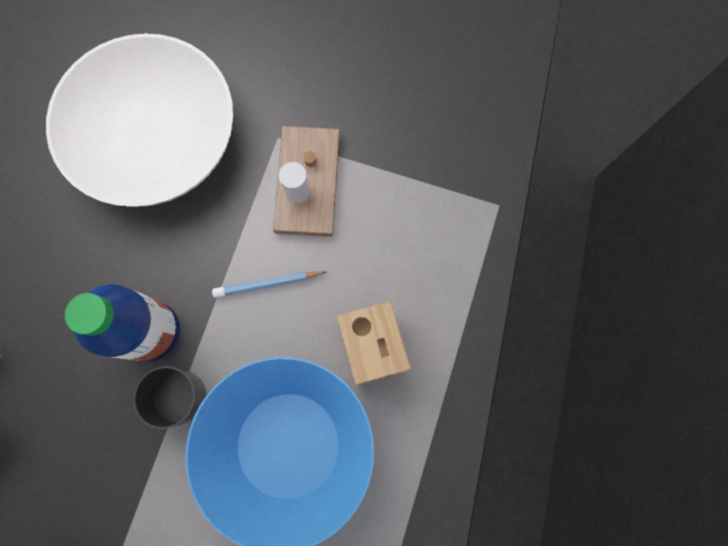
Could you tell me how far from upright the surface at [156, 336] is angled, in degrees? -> 0°
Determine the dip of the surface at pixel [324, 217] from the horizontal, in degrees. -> 0°
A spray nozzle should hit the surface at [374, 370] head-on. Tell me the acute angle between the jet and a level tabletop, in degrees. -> 90°
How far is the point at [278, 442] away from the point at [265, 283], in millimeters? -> 148 mm
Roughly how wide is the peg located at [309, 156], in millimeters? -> 12 mm
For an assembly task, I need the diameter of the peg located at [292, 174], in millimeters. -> 25 mm
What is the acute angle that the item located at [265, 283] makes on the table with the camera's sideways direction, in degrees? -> 11°
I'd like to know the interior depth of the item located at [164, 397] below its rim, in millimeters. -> 39 mm
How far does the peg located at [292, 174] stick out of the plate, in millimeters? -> 44 mm
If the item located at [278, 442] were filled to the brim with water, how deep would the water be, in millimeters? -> 53 mm
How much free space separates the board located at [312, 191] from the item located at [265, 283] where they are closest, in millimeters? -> 36 mm
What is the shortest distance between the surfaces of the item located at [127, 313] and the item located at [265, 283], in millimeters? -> 40 mm
